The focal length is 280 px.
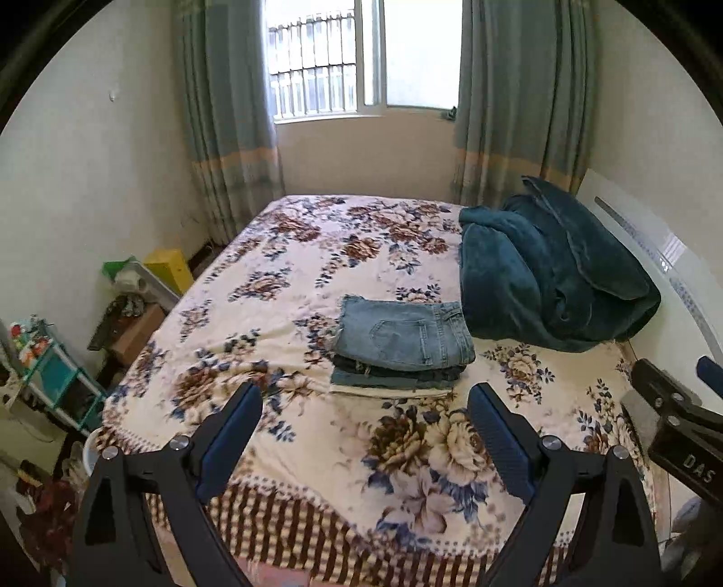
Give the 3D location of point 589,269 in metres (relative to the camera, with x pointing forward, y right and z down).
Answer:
(0.702, 0.769, -0.132)

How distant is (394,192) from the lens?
186.3 cm

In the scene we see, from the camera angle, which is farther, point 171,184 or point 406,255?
point 171,184

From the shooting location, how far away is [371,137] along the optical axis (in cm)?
162.4

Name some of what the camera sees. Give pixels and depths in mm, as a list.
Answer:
- yellow box (170,269): 1540 mm
- floral bedspread (316,271): 1127 mm

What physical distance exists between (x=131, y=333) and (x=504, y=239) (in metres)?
2.004

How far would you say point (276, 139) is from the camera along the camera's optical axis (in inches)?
66.75

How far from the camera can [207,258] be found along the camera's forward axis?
2.235 meters

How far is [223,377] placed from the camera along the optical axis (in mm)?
753

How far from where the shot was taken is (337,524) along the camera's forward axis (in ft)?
1.510

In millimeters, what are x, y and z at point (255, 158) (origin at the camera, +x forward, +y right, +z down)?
(1759, -809, -1134)

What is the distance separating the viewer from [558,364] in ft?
2.519

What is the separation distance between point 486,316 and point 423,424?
402 millimetres

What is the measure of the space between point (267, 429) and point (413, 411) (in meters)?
0.388

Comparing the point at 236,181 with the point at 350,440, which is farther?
the point at 236,181

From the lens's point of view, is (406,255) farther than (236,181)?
No

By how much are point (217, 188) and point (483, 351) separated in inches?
86.45

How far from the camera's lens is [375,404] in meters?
0.704
